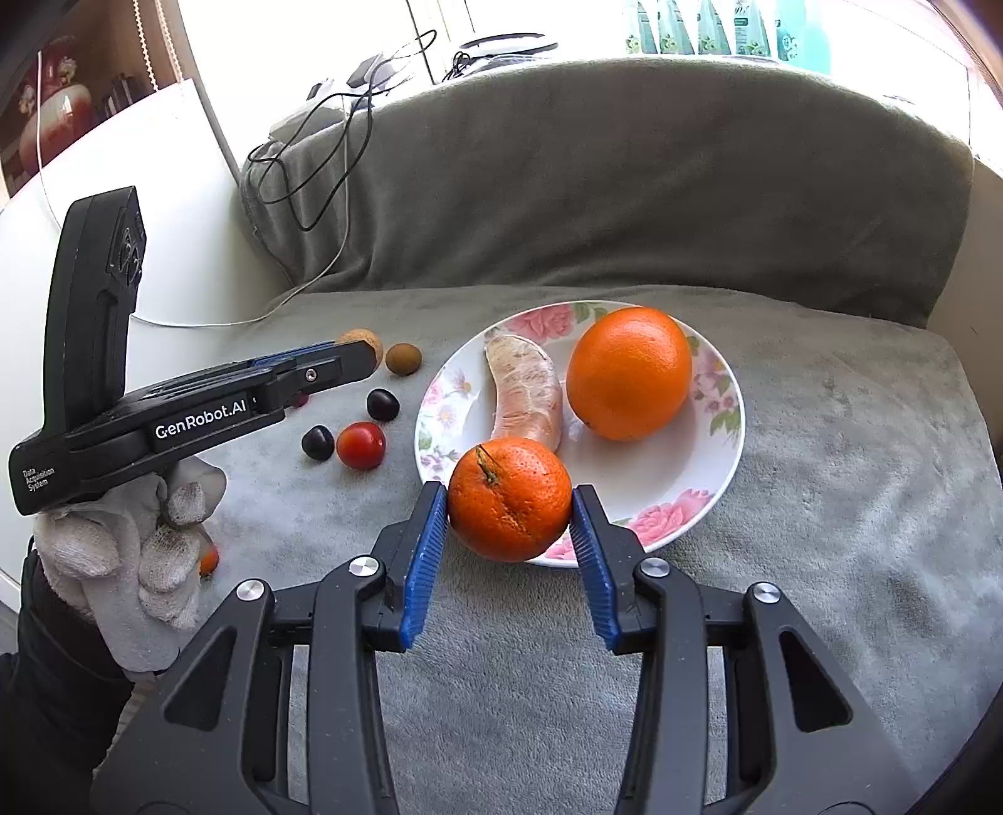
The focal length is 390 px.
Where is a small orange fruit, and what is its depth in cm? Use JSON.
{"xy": [632, 363], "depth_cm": 17.1}
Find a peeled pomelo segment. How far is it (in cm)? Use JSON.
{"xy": [527, 383], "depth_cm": 22.1}
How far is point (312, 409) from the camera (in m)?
0.299
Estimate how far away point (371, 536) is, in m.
0.206
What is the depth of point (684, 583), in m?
0.067
